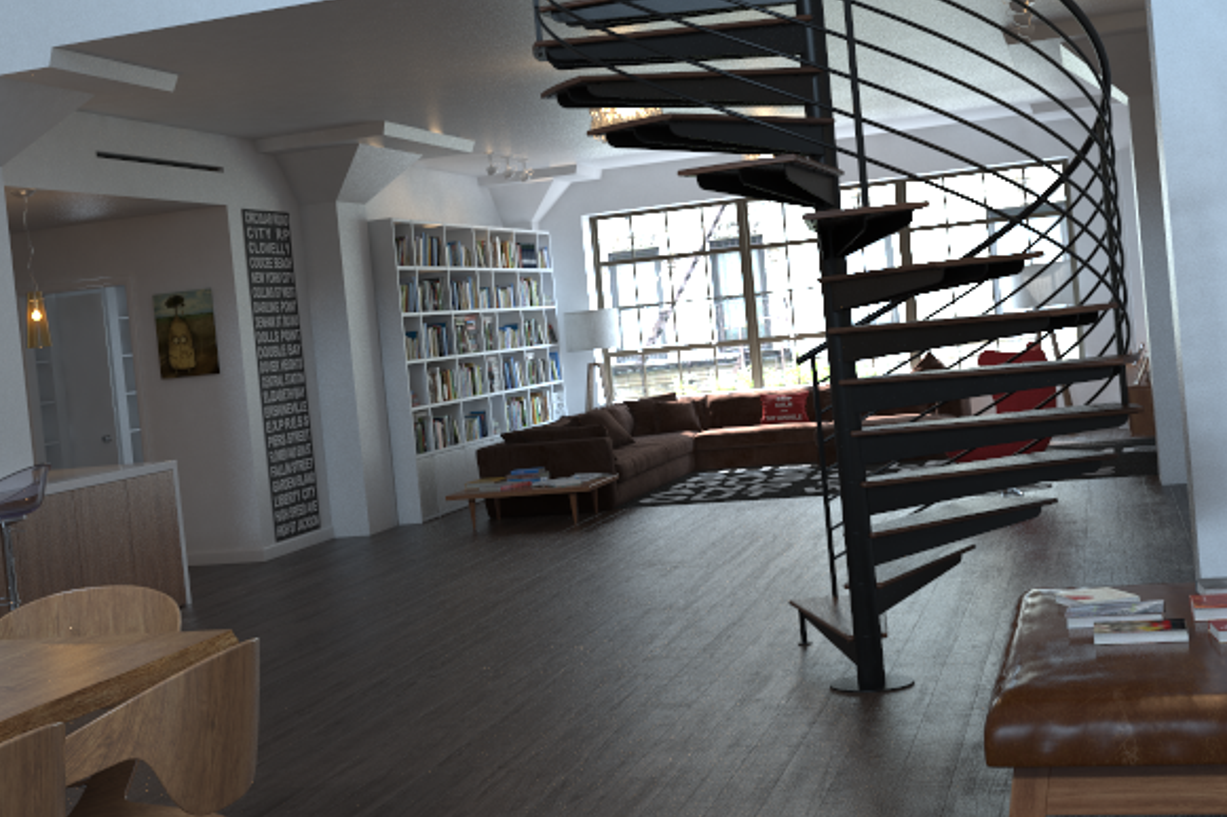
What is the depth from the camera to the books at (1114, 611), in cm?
508.3
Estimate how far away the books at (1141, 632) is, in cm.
481.5
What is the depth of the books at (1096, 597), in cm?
540.0
